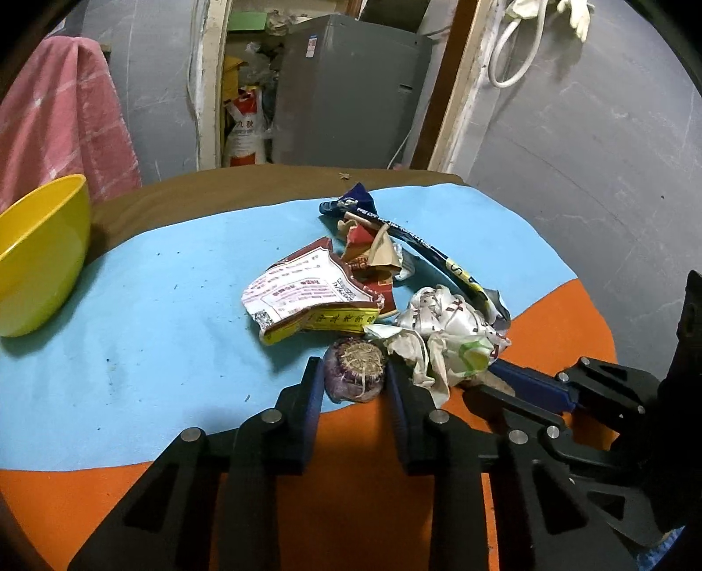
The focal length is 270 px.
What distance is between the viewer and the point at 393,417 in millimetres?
92

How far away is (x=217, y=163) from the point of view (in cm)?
53.8

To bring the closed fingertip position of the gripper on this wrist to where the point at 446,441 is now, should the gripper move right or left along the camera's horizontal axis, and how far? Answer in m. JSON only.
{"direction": "right", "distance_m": 0.027}

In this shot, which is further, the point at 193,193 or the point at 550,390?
the point at 193,193

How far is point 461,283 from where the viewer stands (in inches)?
5.37

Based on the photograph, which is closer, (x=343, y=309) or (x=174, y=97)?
(x=343, y=309)

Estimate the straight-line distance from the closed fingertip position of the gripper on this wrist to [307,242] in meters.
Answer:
0.088

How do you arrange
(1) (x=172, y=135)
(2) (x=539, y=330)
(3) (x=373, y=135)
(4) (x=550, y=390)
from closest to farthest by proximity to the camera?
(4) (x=550, y=390)
(2) (x=539, y=330)
(1) (x=172, y=135)
(3) (x=373, y=135)

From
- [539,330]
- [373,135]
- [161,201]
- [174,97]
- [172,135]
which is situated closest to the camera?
[539,330]

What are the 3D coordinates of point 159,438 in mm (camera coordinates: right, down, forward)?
(-81, 59, 79)

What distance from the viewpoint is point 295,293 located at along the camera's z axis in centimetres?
11.5

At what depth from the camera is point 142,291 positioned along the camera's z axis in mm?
122

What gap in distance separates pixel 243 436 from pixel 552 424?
0.124m

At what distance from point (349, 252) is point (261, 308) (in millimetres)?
55

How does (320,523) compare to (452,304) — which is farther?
(452,304)

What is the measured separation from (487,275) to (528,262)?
0.149ft

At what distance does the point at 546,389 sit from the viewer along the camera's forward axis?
10.6 cm

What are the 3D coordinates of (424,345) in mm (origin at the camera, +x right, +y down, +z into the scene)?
(31, 21, 112)

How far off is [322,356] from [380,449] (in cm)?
5.1

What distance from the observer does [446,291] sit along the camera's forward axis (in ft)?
0.442

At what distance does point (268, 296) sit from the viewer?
0.370 ft

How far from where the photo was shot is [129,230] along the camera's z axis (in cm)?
14.8

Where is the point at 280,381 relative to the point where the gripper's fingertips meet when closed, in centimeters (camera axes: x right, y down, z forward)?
(-3.2, 0.3, -1.8)

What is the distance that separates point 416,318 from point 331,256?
0.053 m

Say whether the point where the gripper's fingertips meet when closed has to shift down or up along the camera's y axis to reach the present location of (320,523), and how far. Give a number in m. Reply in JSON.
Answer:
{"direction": "down", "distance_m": 0.048}

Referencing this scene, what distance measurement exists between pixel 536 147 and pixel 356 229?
804mm

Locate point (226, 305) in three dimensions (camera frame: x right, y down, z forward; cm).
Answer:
(-6.7, 0.5, 13.1)
